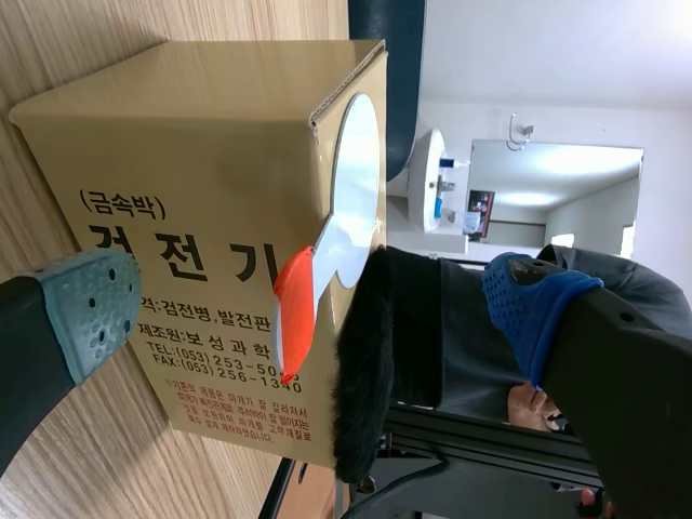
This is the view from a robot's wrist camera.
Guess how far the point at (433, 155) is from the lens.
Answer:
It's about 231.4 cm away.
The point at (141, 487) vs the point at (663, 457): how much deeper into the scene is the first?
Answer:
I'd say 15.8 cm.
Find the distance between the point at (106, 35) and the camera.
Answer:
The depth is 16.5 cm.
Camera-to-point at (55, 295) range?
Answer:
Somewhere near 9.0 cm.
Tell me the distance between the point at (323, 296) and the point at (663, 457).
Answer:
Straight line: 9.7 cm.
From the camera, how far is the point at (323, 296)?
Answer:
About 14.0 cm.
distance camera the point at (263, 83)
Answer:
That's 13.3 cm.
Can you estimate how far the point at (263, 83) is from the point at (433, 155)?
Answer:
About 228.7 cm, straight-line.
